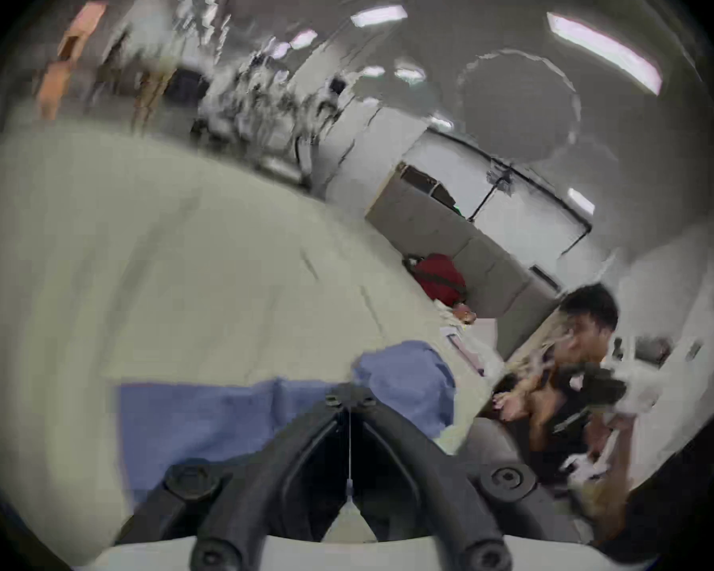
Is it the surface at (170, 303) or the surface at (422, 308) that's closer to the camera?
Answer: the surface at (170, 303)
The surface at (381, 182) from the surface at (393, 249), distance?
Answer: 74.0 inches
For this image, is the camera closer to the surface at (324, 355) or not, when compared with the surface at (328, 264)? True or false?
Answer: true
